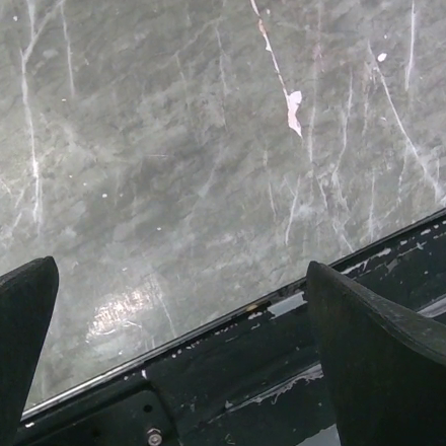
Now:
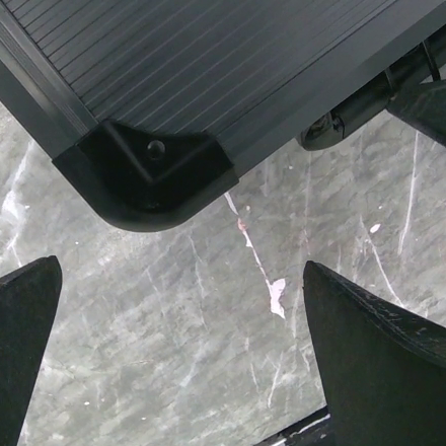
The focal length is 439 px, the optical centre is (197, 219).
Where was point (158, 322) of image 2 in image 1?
[182, 113]
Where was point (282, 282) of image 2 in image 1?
[298, 95]
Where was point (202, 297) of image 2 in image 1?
[224, 94]
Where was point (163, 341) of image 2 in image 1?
[185, 136]
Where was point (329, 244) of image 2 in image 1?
[341, 64]
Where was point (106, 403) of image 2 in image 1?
[124, 200]
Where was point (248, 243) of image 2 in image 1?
[268, 47]
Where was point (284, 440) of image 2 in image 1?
[301, 293]
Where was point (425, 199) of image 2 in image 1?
[425, 37]
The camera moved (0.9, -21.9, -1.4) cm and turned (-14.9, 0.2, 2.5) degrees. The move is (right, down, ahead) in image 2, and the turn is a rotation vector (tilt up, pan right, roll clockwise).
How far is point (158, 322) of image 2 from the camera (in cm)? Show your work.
Same point in image 1: (182, 113)
Lens distortion: small
Corrected for the turn = (182, 113) rotated by (14.9, -0.2, -2.5) degrees = (171, -18)
Parallax in y = -18 - 322 = -340 px
Pixels from centre = -18 - 219 = -237 px
Depth = (focal length * move down - pixels from centre * move ahead) / parallax = (439 * (-21.9) - (-237) * (-1.4)) / (-340) = (-9614.1 - 331.8) / (-340) = -9945.9 / (-340) = 29.3 cm
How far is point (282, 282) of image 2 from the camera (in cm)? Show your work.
Same point in image 1: (298, 95)
Lens distortion: small
Corrected for the turn = (298, 95) rotated by (14.9, -0.2, -2.5) degrees = (300, -46)
Parallax in y = -46 - 282 = -328 px
Pixels from centre = -46 - 219 = -265 px
Depth = (focal length * move down - pixels from centre * move ahead) / parallax = (439 * (-21.9) - (-265) * (-1.4)) / (-328) = (-9614.1 - 371) / (-328) = -9985.1 / (-328) = 30.4 cm
